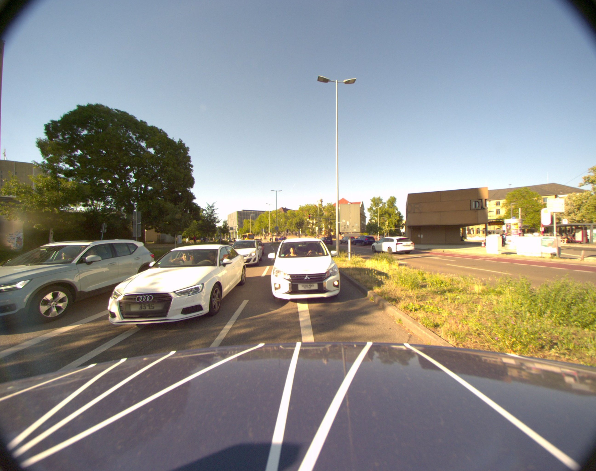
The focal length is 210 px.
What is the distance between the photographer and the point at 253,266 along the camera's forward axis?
1105cm

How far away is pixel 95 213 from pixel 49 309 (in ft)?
126

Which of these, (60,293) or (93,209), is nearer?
(60,293)

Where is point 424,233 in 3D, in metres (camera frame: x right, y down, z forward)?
(19.71, -0.62, 32.90)

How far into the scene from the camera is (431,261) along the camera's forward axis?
42.9 feet

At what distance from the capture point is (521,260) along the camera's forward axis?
12.3m

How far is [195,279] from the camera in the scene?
417 centimetres

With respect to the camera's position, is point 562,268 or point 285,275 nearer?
point 285,275

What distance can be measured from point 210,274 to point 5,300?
334 cm

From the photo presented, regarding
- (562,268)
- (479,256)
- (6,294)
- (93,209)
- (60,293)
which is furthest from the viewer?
(93,209)

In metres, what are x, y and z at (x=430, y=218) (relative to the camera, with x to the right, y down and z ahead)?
(18.49, -2.73, 29.51)

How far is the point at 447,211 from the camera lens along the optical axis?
94.1 feet

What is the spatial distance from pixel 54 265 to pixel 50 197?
5825mm

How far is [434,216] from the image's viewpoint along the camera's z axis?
29307 millimetres

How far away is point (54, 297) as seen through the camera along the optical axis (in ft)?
13.9

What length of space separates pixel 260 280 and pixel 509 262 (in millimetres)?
13665

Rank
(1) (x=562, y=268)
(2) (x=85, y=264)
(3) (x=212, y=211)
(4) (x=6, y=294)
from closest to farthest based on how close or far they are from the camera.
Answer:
(4) (x=6, y=294)
(2) (x=85, y=264)
(1) (x=562, y=268)
(3) (x=212, y=211)

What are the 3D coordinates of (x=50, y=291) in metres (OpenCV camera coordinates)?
(-4.93, 1.06, 4.15)

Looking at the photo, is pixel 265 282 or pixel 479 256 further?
pixel 479 256

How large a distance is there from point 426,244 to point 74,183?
37.0m

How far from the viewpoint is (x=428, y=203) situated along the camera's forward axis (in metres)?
29.6

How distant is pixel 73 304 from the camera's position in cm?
462

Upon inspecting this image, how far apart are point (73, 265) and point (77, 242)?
3510 centimetres
